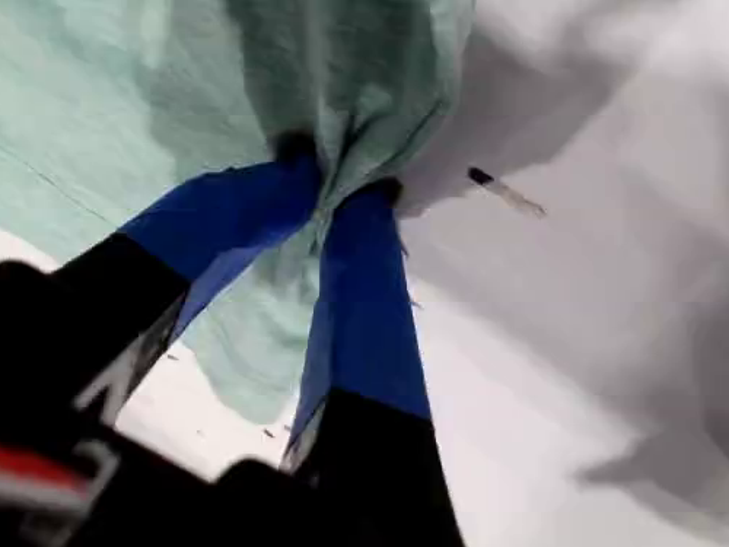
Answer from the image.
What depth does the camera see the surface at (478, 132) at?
6.0 in
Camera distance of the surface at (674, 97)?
5.2 in
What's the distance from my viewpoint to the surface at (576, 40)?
5.2 in
